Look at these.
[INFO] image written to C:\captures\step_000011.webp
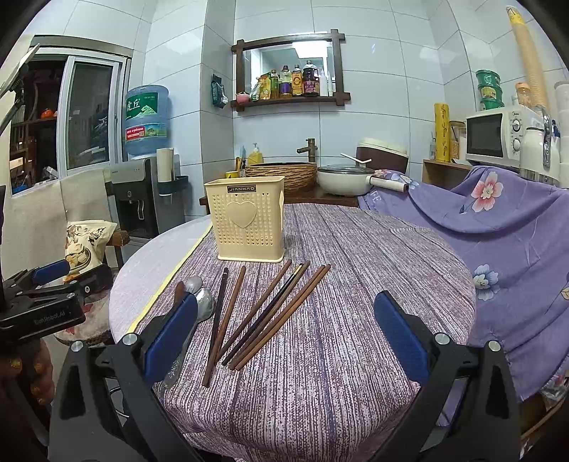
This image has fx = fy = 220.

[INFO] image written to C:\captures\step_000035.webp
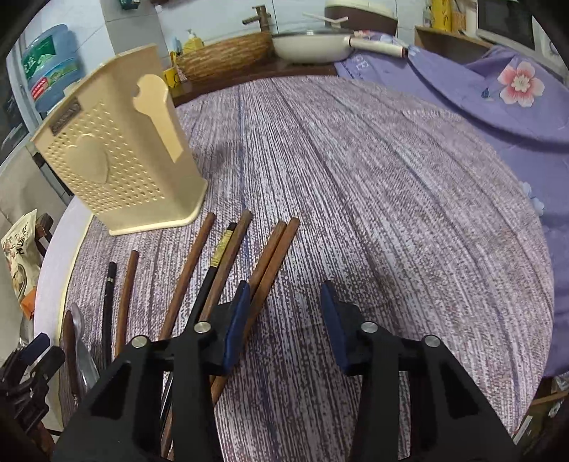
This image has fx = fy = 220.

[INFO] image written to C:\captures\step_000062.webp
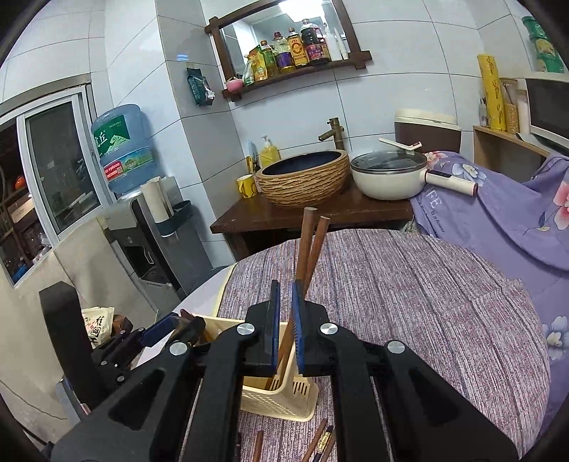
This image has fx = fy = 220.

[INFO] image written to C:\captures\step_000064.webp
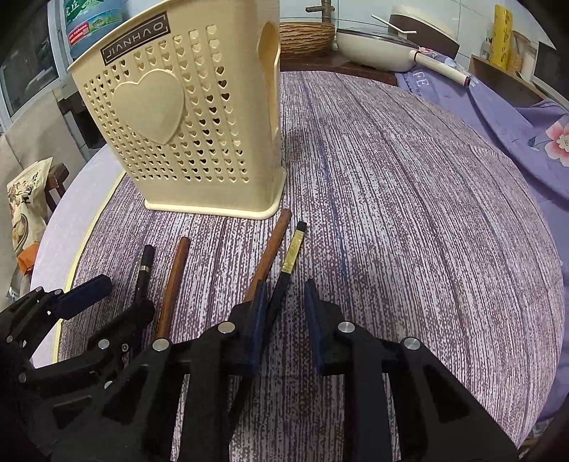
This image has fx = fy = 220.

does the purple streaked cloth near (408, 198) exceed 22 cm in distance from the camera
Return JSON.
{"estimate": false}

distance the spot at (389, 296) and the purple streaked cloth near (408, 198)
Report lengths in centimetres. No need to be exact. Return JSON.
{"estimate_cm": 9}

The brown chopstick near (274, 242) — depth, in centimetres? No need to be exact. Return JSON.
{"estimate_cm": 15}

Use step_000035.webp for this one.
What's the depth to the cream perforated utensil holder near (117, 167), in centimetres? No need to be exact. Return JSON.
{"estimate_cm": 13}

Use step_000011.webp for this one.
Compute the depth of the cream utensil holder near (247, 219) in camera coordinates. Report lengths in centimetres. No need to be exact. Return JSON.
{"estimate_cm": 39}

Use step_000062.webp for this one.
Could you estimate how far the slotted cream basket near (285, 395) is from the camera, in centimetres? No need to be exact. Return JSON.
{"estimate_cm": 14}

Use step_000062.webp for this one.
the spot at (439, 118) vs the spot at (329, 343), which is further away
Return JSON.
{"estimate": "spot at (439, 118)"}

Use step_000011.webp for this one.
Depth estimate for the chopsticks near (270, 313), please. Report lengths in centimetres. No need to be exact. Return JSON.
{"estimate_cm": 27}

